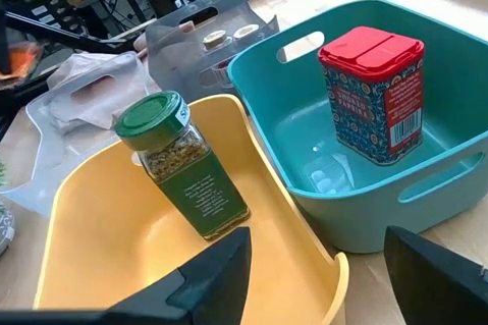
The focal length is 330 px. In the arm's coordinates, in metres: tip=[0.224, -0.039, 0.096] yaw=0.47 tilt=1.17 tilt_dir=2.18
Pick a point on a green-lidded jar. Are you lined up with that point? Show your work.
Green-lidded jar: pixel (157, 130)
Where the gripper would land if lowered straight down: (337, 281)
Gap right in the image: about -0.089 m
Gap up in the image: about 0.092 m
Image right, in the arm's axes = (cos(yaw), sin(yaw)) = (cos(0.47), sin(0.47)) = (0.892, 0.453)
Image up, in the arm's axes = (-sin(yaw), cos(yaw)) = (-0.453, 0.892)
Move = gap right * image right + gap up * image up = -0.089 * (0.892, 0.453) + 0.092 * (-0.453, 0.892) = (-0.121, 0.042) m
Target = tip + move = (0.224, -0.039) + (-0.121, 0.042) = (0.103, 0.003) m
Distance to move = sqrt((-0.121)^2 + 0.042^2) = 0.128 m
Lined up (within 0.02 m)? 0.128 >= 0.02, so no
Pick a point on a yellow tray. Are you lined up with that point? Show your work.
Yellow tray: pixel (120, 235)
Where the gripper would land if lowered straight down: (337, 281)
Gap right in the image: about -0.181 m
Gap up in the image: about 0.095 m
Image right, in the arm's axes = (cos(yaw), sin(yaw)) = (cos(0.47), sin(0.47)) = (0.892, 0.453)
Image up, in the arm's axes = (-sin(yaw), cos(yaw)) = (-0.453, 0.892)
Move = gap right * image right + gap up * image up = -0.181 * (0.892, 0.453) + 0.095 * (-0.453, 0.892) = (-0.204, 0.003) m
Target = tip + move = (0.224, -0.039) + (-0.204, 0.003) = (0.020, -0.036) m
Distance to move = sqrt((-0.204)^2 + 0.003^2) = 0.204 m
Lined up (within 0.02 m)? 0.204 >= 0.02, so no
